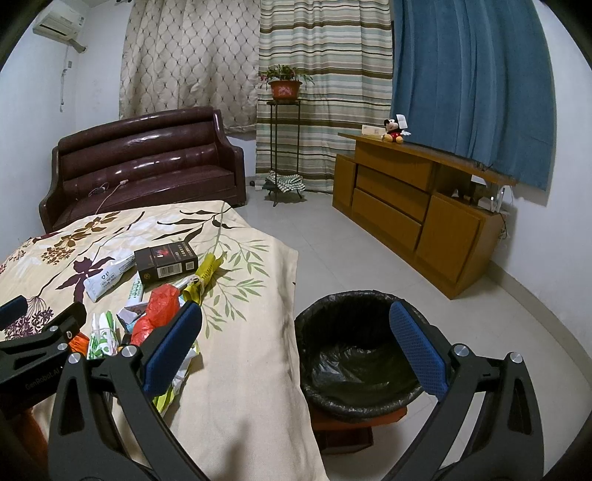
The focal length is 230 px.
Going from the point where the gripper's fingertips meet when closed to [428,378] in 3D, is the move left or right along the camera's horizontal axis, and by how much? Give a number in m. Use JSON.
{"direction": "right", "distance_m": 0.048}

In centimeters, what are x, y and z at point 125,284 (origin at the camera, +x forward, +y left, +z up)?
(25.8, 24.7, -6.6)

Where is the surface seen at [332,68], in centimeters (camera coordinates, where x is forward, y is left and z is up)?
(174.3, -35.6, 165.1)

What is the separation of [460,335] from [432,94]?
167.5cm

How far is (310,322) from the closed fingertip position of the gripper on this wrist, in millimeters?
288

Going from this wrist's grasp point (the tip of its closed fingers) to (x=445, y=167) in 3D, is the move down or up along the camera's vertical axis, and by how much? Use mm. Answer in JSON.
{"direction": "up", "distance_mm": 421}

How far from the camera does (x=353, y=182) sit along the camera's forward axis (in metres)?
1.708

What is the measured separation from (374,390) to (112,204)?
1.863m

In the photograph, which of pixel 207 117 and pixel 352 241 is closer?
pixel 352 241

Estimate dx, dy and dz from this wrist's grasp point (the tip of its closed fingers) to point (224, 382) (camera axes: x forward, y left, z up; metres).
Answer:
(0.034, 0.064, -0.088)

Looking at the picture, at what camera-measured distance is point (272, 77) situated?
5.456 feet

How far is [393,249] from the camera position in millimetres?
1446

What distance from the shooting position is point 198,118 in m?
1.995

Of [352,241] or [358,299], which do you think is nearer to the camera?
[358,299]

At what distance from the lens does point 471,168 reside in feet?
2.536

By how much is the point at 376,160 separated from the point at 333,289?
34.56 inches

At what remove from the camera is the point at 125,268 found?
0.264 metres

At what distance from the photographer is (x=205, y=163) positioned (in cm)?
207.4

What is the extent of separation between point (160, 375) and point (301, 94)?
2443 millimetres

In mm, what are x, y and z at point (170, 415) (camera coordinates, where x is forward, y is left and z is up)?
(123, 104, -146)

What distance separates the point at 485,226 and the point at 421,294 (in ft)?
1.679

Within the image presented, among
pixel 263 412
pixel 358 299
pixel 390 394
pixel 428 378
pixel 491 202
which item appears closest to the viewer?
pixel 428 378

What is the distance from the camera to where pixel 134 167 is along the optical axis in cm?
166.5

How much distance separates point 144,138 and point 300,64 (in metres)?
1.721

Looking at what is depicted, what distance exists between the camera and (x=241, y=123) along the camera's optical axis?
226.0cm

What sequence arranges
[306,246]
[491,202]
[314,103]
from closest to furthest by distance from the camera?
[491,202] < [306,246] < [314,103]
